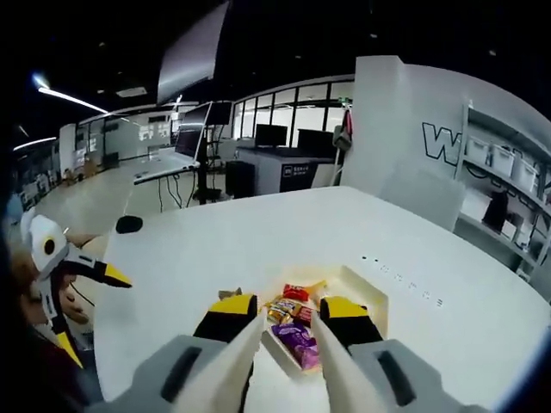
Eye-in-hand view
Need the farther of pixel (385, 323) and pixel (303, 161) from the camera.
pixel (303, 161)
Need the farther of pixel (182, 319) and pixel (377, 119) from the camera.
pixel (377, 119)
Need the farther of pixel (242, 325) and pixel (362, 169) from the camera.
pixel (362, 169)
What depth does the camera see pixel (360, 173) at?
2.32m
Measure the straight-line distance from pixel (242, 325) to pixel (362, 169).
2.55m
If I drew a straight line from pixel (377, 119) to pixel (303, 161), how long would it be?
1.19m
